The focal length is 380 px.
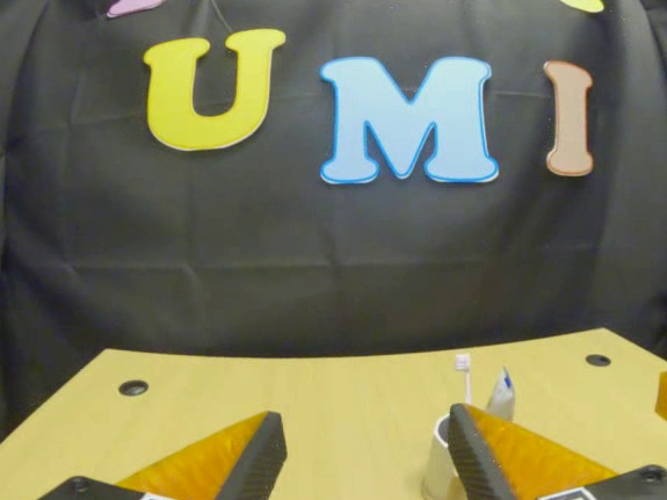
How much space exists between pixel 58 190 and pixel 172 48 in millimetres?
422

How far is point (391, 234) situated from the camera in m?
0.704

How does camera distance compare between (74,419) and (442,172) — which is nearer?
(74,419)

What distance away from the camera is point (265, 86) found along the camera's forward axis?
64.1 cm

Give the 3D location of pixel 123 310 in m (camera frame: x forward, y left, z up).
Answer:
(0.704, 0.456, -0.146)

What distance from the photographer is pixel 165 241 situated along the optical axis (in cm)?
68.2

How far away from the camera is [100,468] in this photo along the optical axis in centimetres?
31.0

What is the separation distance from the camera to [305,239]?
697 mm

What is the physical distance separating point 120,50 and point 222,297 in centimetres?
66.1

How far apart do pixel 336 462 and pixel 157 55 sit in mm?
859

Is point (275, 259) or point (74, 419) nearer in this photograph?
point (74, 419)

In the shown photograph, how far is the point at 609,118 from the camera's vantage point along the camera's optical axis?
68.9 centimetres

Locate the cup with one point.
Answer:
(439, 478)

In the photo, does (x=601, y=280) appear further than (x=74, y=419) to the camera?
Yes

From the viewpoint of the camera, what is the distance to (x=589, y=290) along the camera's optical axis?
791mm

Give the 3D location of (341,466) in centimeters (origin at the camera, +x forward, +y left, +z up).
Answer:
(36.0, -0.6, -28.3)

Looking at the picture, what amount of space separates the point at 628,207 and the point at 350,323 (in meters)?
0.770

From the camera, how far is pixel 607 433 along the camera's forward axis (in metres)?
0.329
